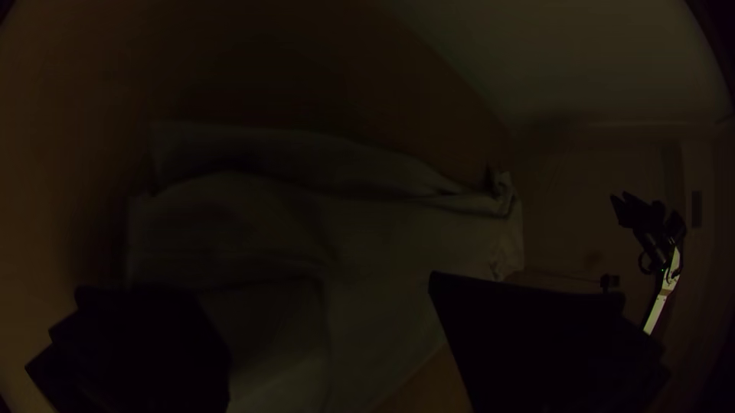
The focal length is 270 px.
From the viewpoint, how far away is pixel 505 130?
1.980 ft

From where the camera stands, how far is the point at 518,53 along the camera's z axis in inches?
13.53

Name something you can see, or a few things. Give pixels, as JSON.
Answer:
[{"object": "cloth", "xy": [383, 245]}]

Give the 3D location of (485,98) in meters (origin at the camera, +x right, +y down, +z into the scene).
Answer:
(0.277, -0.229, 0.458)

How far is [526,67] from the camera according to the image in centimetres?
38.6

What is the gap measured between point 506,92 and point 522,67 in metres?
0.125

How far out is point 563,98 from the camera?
0.481 metres

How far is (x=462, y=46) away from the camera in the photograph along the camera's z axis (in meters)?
0.344

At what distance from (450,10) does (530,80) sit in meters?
0.322

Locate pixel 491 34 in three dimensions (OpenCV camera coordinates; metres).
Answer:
(0.219, -0.274, 0.302)

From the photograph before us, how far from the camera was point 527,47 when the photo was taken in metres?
0.317

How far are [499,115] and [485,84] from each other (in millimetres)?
115

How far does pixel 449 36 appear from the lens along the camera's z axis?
1.039 feet

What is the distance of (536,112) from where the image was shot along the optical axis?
2.028 feet
